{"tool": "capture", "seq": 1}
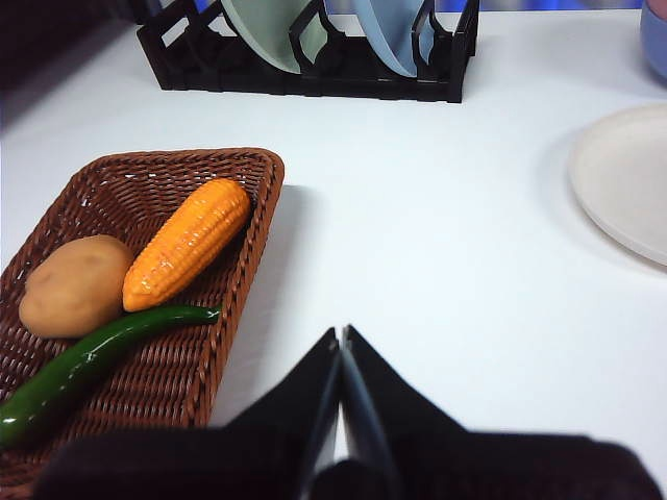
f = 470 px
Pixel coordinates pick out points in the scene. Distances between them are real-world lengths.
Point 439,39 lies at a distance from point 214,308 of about 41.4 cm.
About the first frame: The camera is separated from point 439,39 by 55.3 cm.
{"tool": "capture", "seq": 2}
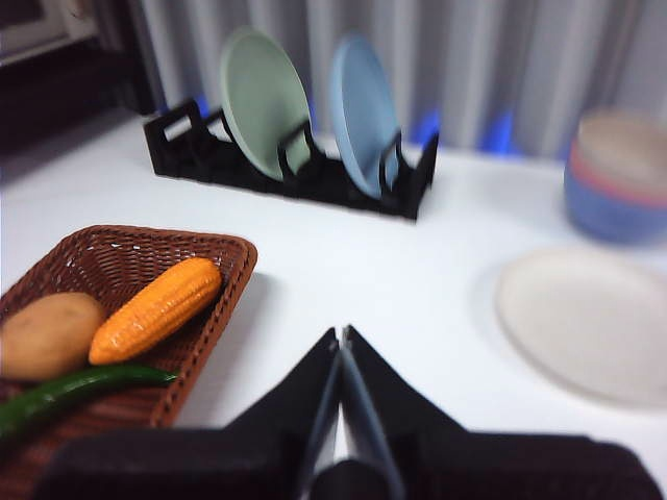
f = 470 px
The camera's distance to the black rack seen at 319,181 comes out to 64.1 cm.
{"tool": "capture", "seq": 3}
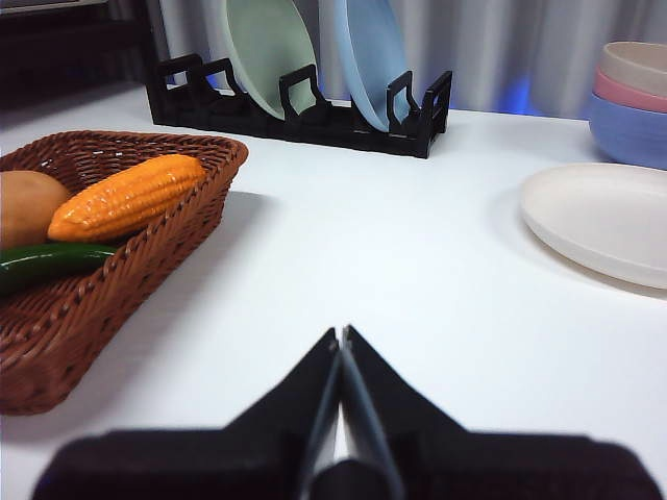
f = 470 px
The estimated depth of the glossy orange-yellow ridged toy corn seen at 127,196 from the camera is 33.2 cm.
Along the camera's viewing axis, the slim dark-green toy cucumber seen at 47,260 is 29.8 cm out.
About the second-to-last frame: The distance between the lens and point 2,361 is 32.9 cm.
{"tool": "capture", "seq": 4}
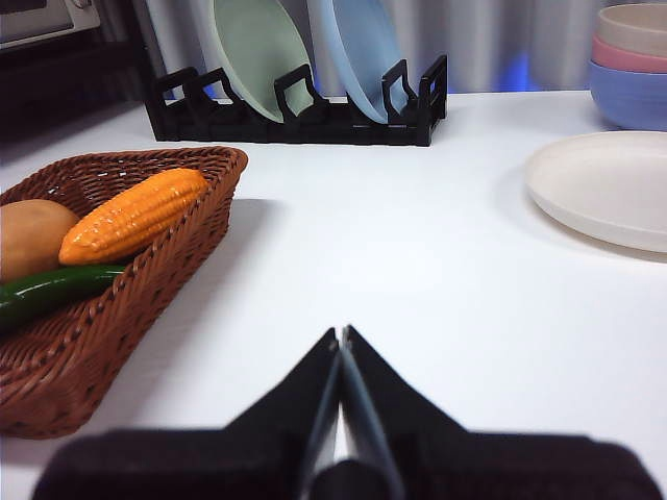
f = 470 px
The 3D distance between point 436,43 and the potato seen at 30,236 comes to 59.7 cm.
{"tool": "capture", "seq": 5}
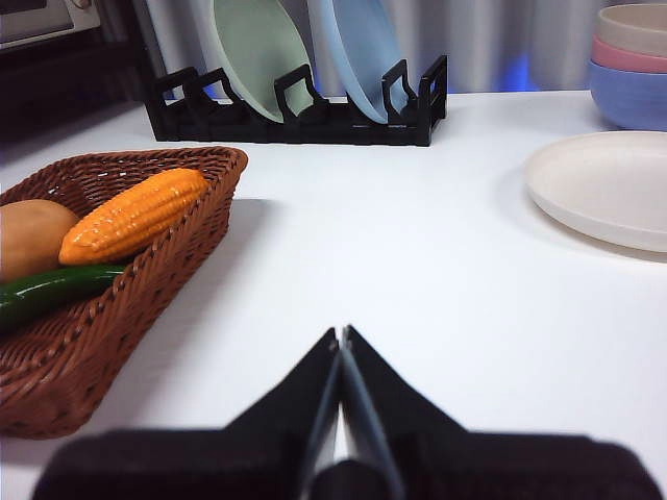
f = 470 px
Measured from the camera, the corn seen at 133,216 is 33.7 cm away.
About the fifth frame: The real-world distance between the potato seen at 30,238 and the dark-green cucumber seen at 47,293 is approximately 4.0 cm.
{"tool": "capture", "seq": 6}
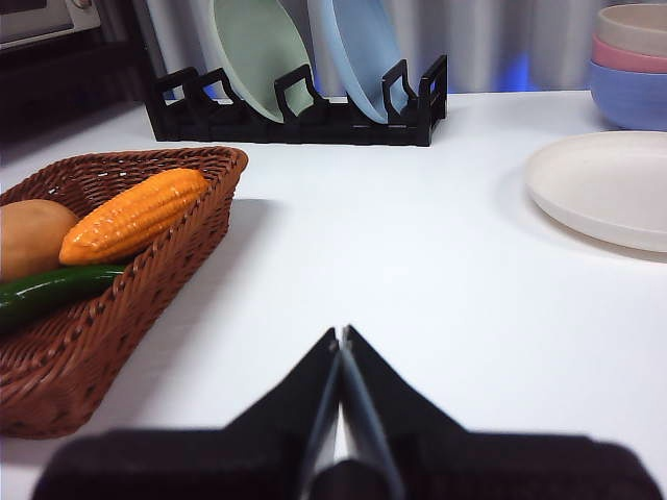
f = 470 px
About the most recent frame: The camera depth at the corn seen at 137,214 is 33.9 cm.
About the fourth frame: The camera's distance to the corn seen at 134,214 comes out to 33.8 cm.
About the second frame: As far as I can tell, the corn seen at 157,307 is 37.9 cm from the camera.
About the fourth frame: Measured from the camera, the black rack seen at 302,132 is 59.2 cm away.
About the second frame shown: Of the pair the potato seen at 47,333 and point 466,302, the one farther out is point 466,302.
